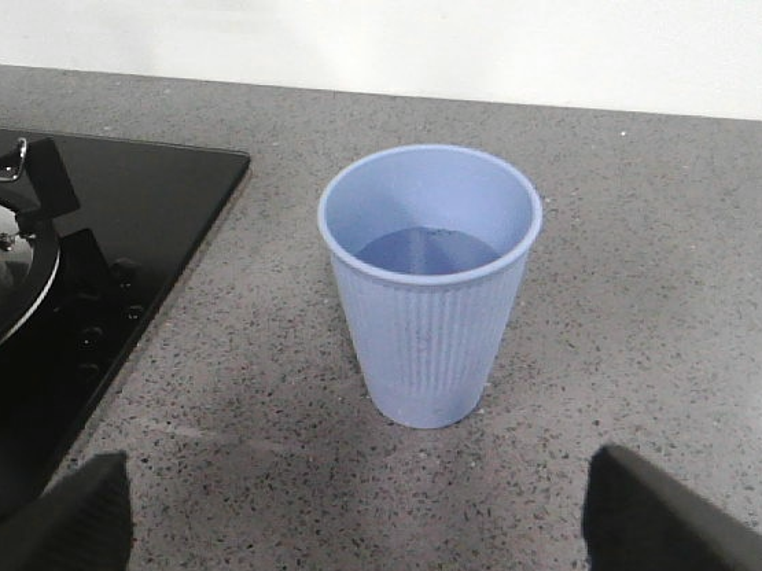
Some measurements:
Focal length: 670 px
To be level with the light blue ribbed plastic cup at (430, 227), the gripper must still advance 7 inches.
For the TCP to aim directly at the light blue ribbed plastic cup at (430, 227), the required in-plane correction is 1 inch right and 0 inches up.
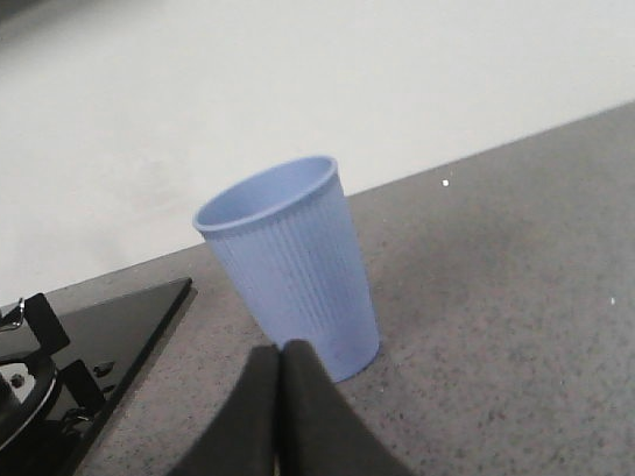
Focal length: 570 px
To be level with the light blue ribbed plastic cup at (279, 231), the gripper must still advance 6 inches.
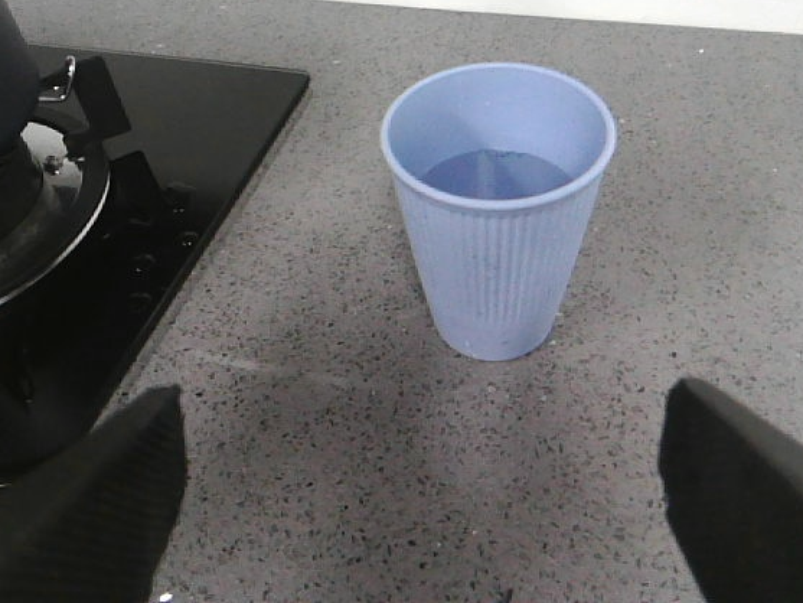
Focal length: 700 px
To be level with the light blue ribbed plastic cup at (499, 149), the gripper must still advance 7 inches.
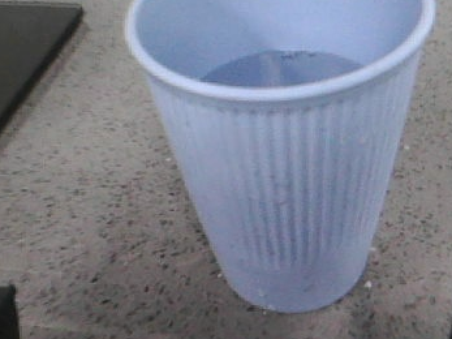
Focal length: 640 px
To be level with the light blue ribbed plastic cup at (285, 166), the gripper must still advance 2 inches.
